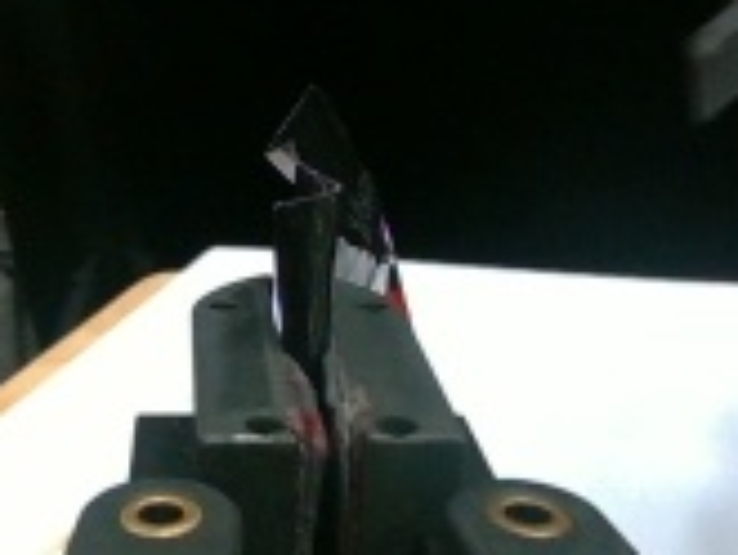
- depth to the spot at <225, 212>: 157.6 cm
- camera range to the spot at <445, 463>: 8.1 cm
- depth of the spot at <623, 337>: 60.2 cm
- measured distance the spot at <579, 472> to the spot at <297, 261>: 41.3 cm
- depth to the spot at <297, 261>: 9.7 cm
